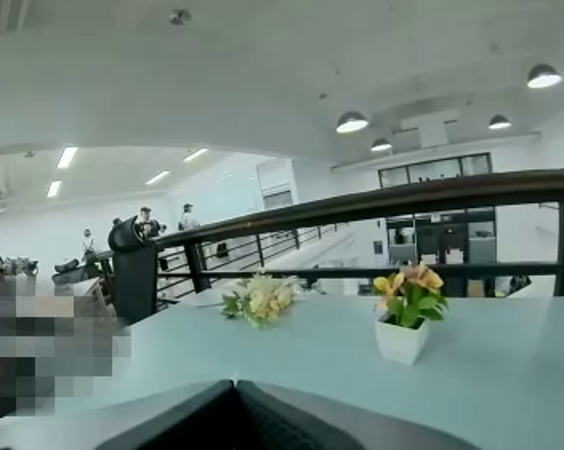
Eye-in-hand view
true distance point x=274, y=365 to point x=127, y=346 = 39 centimetres
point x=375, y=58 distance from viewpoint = 358 centimetres
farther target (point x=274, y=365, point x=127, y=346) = point x=127, y=346
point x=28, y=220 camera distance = 338 centimetres
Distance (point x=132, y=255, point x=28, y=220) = 489 centimetres
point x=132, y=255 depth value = 113 centimetres
